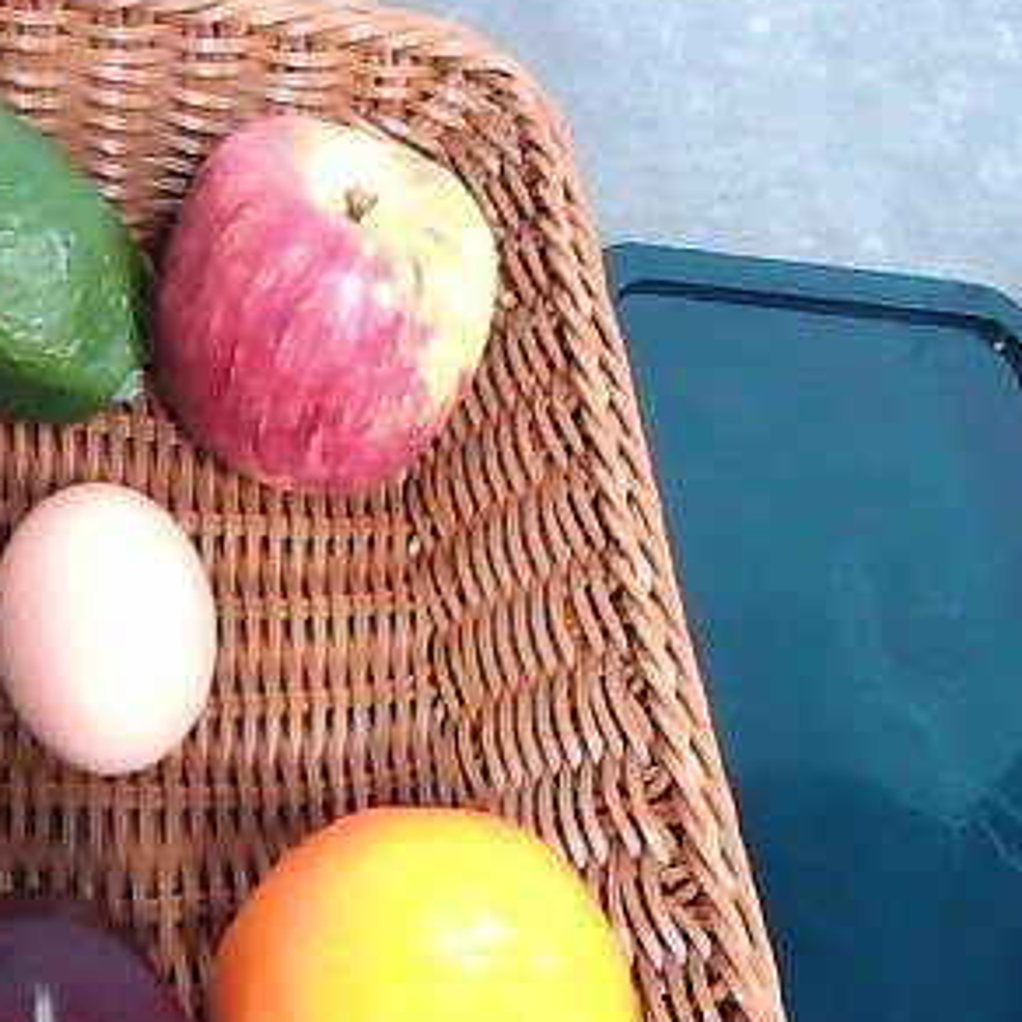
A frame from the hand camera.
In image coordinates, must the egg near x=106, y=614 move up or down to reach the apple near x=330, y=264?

up

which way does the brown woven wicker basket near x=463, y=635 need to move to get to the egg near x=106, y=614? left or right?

left

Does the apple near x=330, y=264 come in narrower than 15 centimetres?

yes

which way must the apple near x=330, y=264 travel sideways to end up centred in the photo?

right

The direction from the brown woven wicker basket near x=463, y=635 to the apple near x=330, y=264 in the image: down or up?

up

